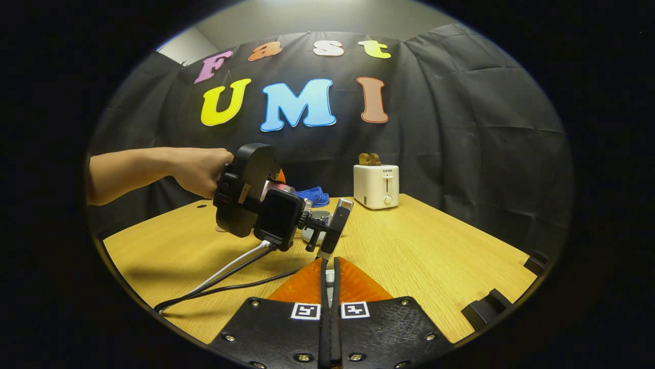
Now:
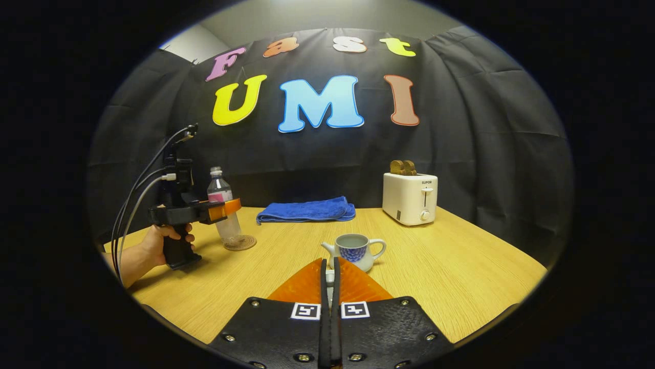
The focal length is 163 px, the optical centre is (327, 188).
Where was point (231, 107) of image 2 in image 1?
[218, 109]
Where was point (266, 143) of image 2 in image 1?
[249, 141]
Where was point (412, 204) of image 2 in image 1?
[376, 190]
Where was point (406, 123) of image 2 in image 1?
[375, 120]
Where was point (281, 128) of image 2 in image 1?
[263, 127]
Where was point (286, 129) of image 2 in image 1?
[267, 128]
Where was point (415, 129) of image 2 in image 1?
[384, 125]
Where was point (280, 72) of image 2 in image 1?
[263, 76]
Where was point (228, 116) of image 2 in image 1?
[215, 117]
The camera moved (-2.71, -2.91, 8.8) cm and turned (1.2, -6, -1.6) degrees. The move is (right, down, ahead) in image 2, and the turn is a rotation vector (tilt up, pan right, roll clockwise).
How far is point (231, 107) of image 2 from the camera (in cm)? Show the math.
In image 1: (218, 109)
Lens distortion: too large to triangulate
Depth ≈ 60.1 cm
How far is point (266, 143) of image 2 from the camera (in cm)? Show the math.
In image 1: (249, 141)
Lens distortion: too large to triangulate
Depth ≈ 64.1 cm
